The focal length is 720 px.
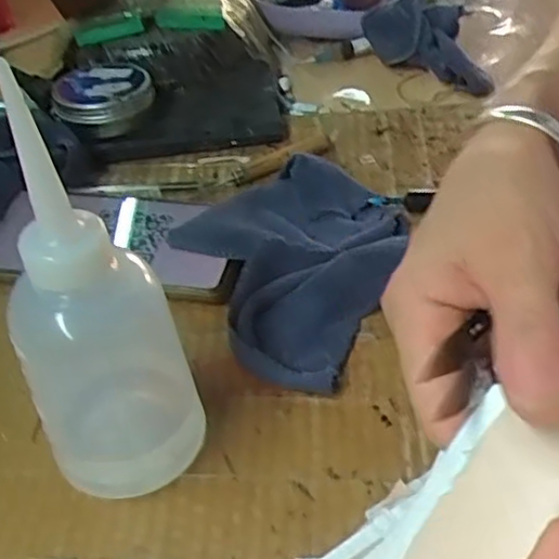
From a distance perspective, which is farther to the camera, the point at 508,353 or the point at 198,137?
the point at 198,137

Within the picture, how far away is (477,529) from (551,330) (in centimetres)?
6.2

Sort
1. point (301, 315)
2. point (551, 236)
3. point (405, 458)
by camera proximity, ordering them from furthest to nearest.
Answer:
point (301, 315), point (405, 458), point (551, 236)

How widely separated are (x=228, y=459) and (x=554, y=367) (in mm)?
157

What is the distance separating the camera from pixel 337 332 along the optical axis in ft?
1.17

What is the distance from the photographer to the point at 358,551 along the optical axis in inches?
10.41

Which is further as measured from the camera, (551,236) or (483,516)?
(551,236)

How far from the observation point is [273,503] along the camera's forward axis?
0.29m

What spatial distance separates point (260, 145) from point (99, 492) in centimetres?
27.2

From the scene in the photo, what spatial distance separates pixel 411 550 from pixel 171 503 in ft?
0.38

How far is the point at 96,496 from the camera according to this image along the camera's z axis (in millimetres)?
298

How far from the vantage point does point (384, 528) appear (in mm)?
270

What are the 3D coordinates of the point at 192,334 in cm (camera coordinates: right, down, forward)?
(-4.5, 2.8, 37.2)

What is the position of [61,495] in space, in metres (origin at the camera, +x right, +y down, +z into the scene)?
(-0.092, 0.091, 0.303)

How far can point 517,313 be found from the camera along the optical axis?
21.8 centimetres

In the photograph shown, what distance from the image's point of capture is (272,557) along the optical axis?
0.903 ft

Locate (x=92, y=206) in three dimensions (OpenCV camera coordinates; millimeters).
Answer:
(-113, -44, 440)

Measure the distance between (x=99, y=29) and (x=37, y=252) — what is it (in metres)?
0.35

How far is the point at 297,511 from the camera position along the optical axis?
0.29m

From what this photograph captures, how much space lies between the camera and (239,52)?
0.55 metres

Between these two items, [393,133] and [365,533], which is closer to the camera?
[365,533]

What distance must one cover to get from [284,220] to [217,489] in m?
0.16

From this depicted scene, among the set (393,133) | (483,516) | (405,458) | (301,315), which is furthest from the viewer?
(393,133)
